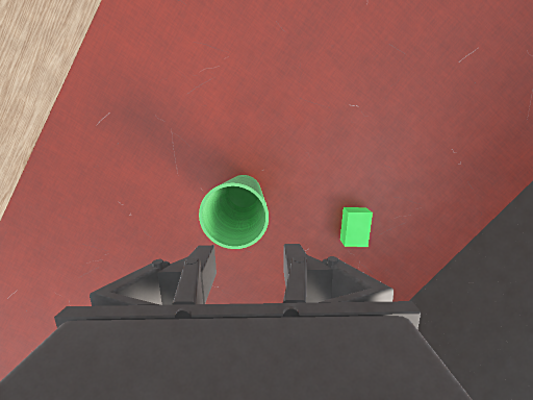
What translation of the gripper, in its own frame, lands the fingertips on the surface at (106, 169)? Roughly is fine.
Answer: left by 205 millimeters / up by 21 millimeters / forward by 211 millimeters
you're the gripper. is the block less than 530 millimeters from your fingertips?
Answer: yes
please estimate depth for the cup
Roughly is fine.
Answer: 319 millimeters
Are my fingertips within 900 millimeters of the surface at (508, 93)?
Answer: yes
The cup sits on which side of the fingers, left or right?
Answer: left
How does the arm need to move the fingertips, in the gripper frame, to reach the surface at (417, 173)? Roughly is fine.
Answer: right by 212 millimeters / up by 16 millimeters / forward by 207 millimeters
